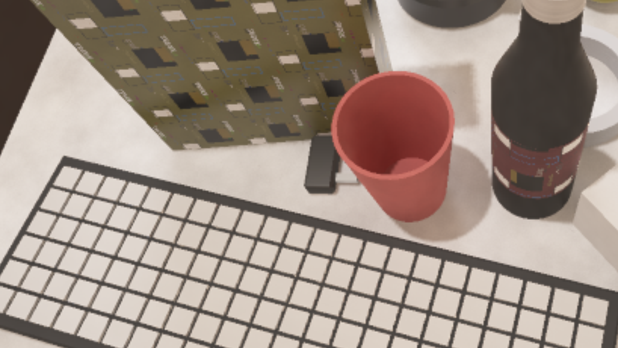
As seen in the photo, which lies farther from the camera: the bottle at pixel 543,90 or the surface at 500,212?
Answer:
The surface at 500,212.
please estimate depth for the surface at 236,106
Answer:
Approximately 19.8 inches.
From this vantage point, how far off is the surface at 419,218?
Answer:
Approximately 19.2 inches.
At what distance from the camera does the surface at 77,241 appear?
Answer:
Approximately 21.1 inches.
Let me know the depth of the surface at 108,55.
Answer:
Approximately 17.7 inches.
Depth of the surface at 405,168 from the viewer?
Answer:
Approximately 20.1 inches.
Report the depth value at the surface at 357,132.
Answer:
Approximately 18.0 inches.
